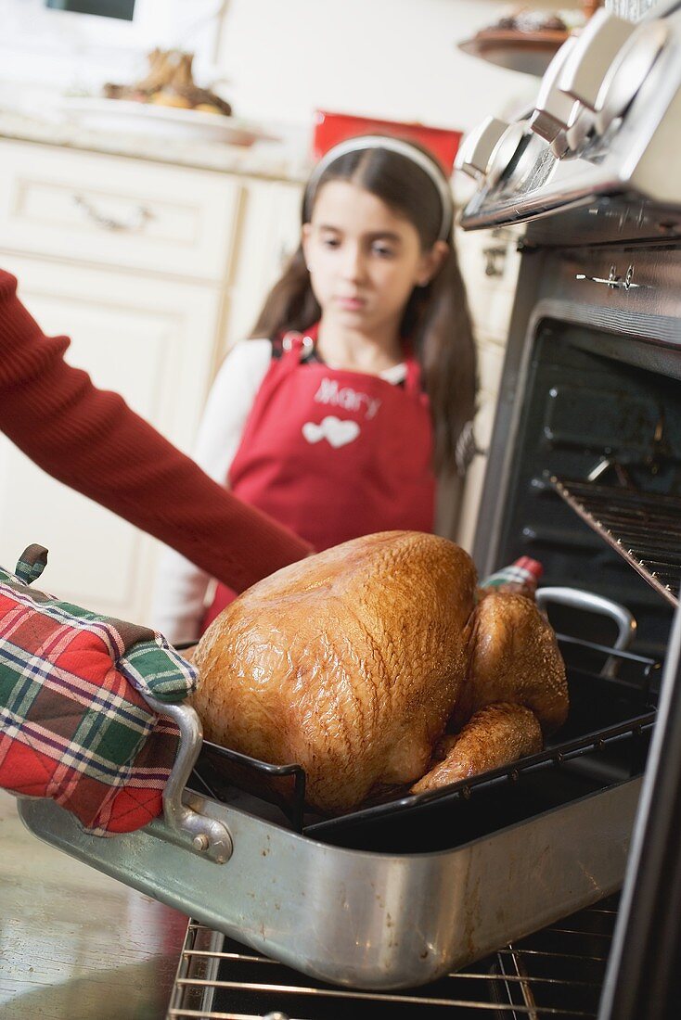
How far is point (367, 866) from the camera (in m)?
0.597
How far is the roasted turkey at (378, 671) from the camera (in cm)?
72.8
